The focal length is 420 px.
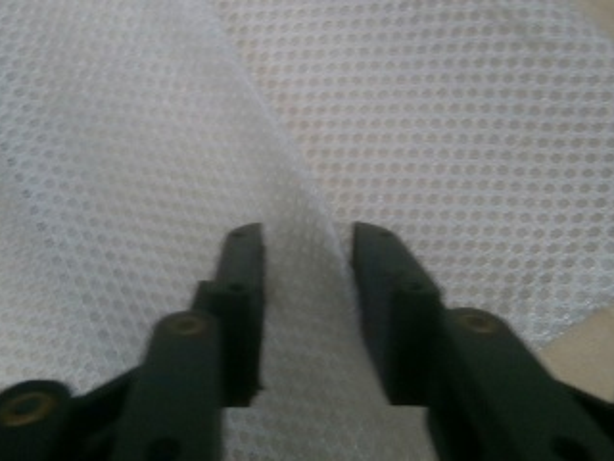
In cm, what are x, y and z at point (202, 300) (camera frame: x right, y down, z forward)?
(-1.9, 1.3, 7.5)

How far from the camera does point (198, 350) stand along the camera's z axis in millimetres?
64

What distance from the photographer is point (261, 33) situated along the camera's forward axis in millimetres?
115

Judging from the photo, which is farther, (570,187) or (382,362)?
(570,187)

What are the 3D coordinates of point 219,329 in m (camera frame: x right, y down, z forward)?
(-0.015, 0.017, 0.069)

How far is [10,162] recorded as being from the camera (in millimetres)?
106

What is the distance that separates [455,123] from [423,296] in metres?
0.052

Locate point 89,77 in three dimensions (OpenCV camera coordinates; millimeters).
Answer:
(-60, -42, 110)

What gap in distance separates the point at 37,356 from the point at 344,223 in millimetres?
82

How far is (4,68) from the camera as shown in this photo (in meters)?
0.109

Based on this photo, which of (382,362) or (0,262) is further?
(0,262)

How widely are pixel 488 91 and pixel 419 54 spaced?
0.74 inches

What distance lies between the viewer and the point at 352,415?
0.309 ft

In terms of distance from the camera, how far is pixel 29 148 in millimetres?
106

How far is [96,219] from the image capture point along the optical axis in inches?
4.05

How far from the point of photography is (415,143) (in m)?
0.108

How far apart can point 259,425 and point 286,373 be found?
0.013m

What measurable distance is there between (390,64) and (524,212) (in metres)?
0.049

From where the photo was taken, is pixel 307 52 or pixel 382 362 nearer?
pixel 382 362

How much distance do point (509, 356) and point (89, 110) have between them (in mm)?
112

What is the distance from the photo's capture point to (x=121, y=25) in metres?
0.111
